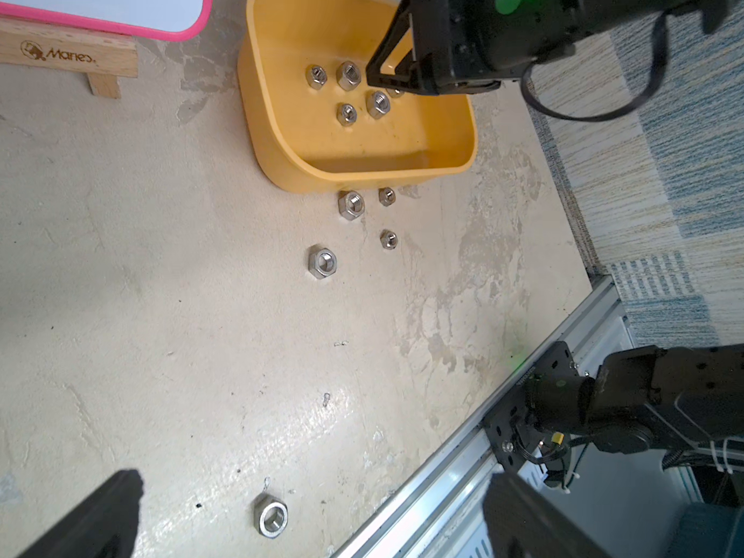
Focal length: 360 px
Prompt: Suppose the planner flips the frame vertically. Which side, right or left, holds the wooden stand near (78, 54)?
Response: Left

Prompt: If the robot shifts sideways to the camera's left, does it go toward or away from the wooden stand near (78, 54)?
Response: Toward

